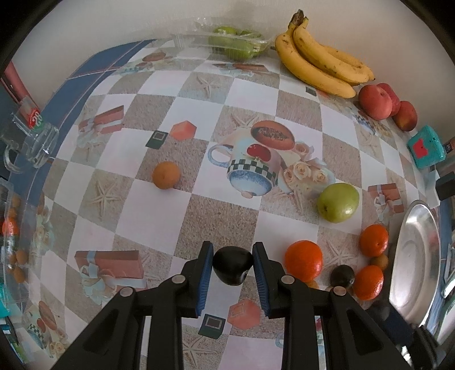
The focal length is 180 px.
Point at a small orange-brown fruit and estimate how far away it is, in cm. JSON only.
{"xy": [166, 172], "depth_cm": 14.9}
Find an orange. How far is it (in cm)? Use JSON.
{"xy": [304, 255], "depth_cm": 12.5}
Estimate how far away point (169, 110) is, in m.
0.19
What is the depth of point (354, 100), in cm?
24.3
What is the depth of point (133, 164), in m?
0.17
